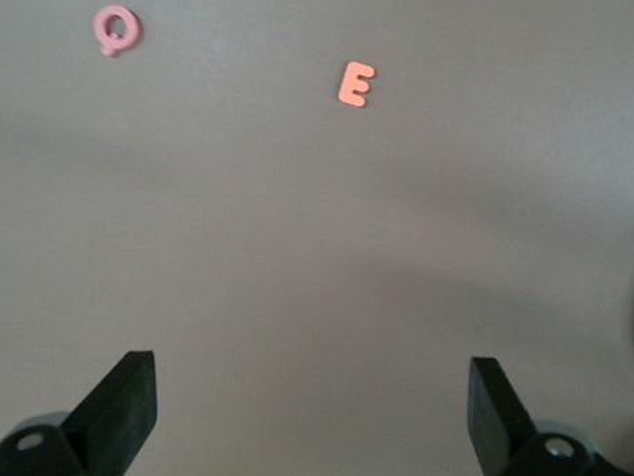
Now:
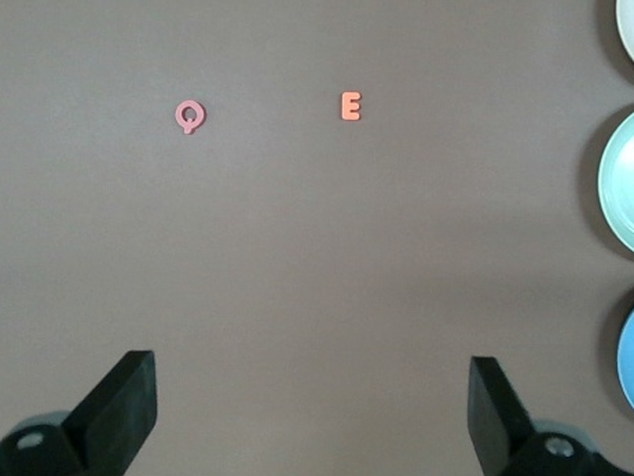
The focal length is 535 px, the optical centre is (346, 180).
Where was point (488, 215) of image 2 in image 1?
[504, 294]
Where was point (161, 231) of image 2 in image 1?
[38, 184]
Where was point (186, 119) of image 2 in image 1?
[109, 32]
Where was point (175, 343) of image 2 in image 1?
[24, 339]
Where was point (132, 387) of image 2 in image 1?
on the gripper
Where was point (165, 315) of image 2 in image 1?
[18, 300]
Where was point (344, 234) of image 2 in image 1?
[295, 262]
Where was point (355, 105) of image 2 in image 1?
[363, 84]
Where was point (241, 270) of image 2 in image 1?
[138, 269]
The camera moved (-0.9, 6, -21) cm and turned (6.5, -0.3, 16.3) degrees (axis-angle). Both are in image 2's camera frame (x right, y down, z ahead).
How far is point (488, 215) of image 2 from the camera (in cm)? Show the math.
Match in image 1: (504, 294)
Lens distortion: small
Without the rotation = (504, 294) rotated by (-6.5, 0.3, -16.3) degrees = (546, 307)
Parallax in y = 307 − 215 = 92 px
Pixels from centre = 307 − 180 = 127 px
Depth = (focal length × move down − pixels from centre × move ahead) / parallax = (535 × 6 − 127 × (-21)) / 92 = (3210 − (-2667)) / 92 = 5877 / 92 = 63.9 cm
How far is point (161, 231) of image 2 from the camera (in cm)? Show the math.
Match in image 1: (38, 184)
Lens distortion: small
Without the rotation = (38, 184) rotated by (-6.5, 0.3, -16.3) degrees = (59, 332)
Parallax in x = 59 − 161 = -102 px
Pixels from centre = 59 − 346 = -287 px
Depth = (focal length × move right − pixels from centre × move ahead) / parallax = (535 × (-0.9) − (-287) × (-21)) / (-102) = (-481.5 − 6027) / (-102) = -6508.5 / (-102) = 63.8 cm
